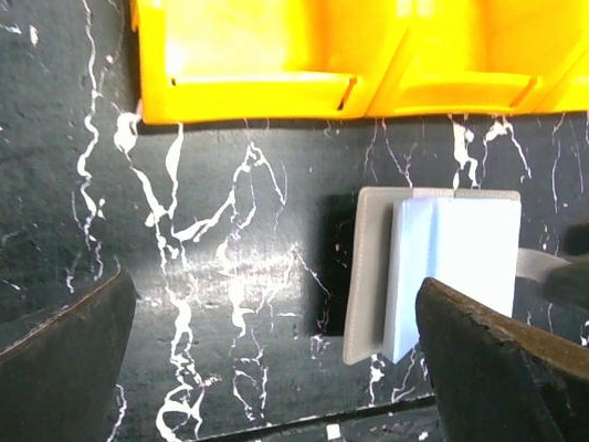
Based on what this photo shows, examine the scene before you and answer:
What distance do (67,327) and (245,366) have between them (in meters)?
0.202

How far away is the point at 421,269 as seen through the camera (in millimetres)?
304

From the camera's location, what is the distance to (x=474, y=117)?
335 millimetres

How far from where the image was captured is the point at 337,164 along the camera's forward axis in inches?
11.86

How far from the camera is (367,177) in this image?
310mm

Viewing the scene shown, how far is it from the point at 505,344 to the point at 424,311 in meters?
0.049

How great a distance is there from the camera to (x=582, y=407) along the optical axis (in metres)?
0.069

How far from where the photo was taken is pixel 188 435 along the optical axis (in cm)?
28.4

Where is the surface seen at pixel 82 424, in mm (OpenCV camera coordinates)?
(-50, 48, 110)

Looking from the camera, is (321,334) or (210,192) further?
(321,334)

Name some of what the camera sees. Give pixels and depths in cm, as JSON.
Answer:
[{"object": "orange tray", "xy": [260, 92], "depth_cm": 23.6}]

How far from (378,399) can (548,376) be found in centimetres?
27.1

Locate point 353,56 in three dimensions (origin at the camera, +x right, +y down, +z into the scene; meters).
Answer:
(0.031, -0.086, 0.253)

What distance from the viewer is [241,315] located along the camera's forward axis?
28.9 centimetres

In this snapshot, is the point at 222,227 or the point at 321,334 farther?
the point at 321,334

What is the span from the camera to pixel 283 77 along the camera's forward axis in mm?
235

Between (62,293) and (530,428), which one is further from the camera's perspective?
(62,293)

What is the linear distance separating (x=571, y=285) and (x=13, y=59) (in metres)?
0.270
